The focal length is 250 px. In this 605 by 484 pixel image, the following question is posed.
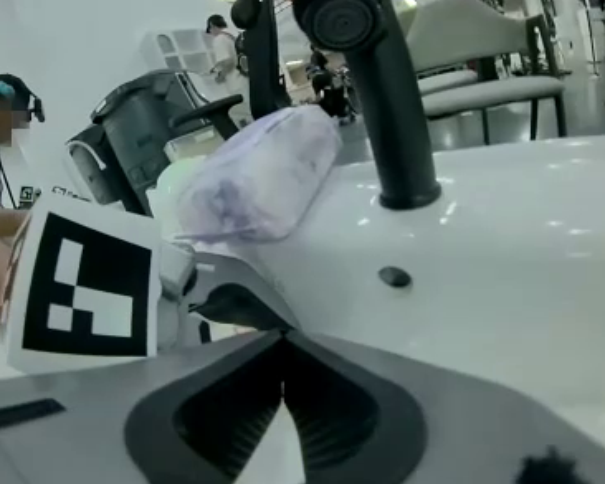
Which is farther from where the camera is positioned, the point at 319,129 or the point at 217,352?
the point at 319,129

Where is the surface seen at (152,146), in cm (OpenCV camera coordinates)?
(-80.0, -49.6, 112.5)

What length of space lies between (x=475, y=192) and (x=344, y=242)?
0.313 ft

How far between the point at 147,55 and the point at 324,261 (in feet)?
9.82

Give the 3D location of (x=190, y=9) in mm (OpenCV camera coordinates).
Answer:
(-1408, -2924, 2145)

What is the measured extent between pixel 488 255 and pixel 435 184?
0.06 meters

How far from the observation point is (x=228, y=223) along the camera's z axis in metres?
0.17

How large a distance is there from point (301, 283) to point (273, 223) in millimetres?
59

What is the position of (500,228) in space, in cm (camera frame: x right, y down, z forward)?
(11.2, -0.4, 12.1)

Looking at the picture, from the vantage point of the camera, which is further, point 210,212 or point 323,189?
point 323,189

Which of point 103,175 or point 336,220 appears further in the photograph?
point 103,175

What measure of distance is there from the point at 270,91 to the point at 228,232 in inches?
30.93

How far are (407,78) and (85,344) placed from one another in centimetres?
20.6

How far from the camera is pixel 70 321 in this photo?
74 millimetres

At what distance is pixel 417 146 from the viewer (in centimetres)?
13.8

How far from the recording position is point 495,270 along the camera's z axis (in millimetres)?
115

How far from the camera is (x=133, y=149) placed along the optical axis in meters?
1.15

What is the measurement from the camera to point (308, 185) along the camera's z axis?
0.20 metres

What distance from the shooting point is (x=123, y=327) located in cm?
9.2

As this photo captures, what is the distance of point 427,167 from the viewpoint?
14.6 cm

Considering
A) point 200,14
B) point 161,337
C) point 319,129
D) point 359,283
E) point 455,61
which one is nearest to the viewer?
point 161,337

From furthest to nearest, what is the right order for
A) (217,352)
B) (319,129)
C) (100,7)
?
(100,7) > (319,129) > (217,352)

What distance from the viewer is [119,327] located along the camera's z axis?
0.09m
